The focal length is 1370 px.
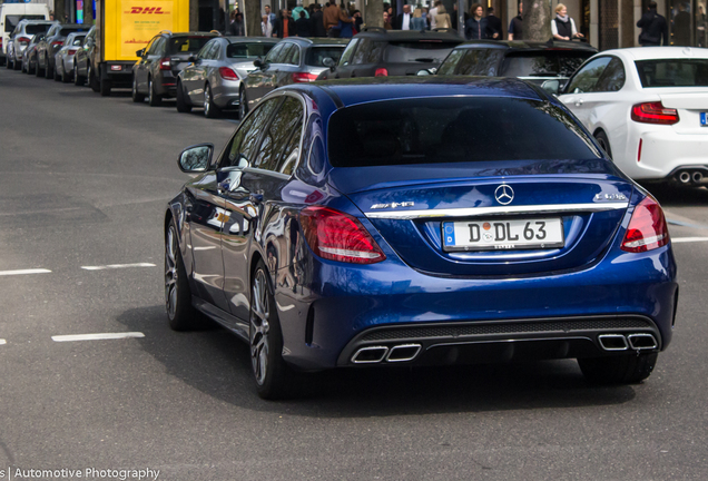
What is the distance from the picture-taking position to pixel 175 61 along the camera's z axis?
29.7 metres

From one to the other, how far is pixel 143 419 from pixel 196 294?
6.09ft

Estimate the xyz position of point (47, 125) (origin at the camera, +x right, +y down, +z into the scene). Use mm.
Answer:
(-5499, -2066, 24594)

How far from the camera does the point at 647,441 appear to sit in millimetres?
5391

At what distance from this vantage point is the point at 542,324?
221 inches

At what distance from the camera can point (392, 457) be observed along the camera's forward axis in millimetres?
5188

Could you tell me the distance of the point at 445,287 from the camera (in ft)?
18.1

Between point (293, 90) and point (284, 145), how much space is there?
0.43m

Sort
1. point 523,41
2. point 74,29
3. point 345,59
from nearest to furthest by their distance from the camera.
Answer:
point 523,41
point 345,59
point 74,29

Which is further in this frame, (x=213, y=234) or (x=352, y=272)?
(x=213, y=234)

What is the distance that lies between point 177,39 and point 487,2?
14.2 m

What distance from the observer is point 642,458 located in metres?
5.14

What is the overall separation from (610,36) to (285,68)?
595 inches

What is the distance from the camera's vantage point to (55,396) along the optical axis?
629cm

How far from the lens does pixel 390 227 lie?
553 centimetres

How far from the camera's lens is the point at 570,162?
595 centimetres

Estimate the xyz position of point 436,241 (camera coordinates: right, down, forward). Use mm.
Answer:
(336, 2, 5559)

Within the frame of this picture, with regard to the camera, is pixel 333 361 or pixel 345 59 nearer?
pixel 333 361

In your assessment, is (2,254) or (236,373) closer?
(236,373)

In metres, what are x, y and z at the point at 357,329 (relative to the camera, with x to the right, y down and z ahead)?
(0.02, 0.36, 5.51)

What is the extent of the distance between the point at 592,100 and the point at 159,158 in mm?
6819

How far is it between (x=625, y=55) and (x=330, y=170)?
359 inches

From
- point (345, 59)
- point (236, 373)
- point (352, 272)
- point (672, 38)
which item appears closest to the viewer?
point (352, 272)
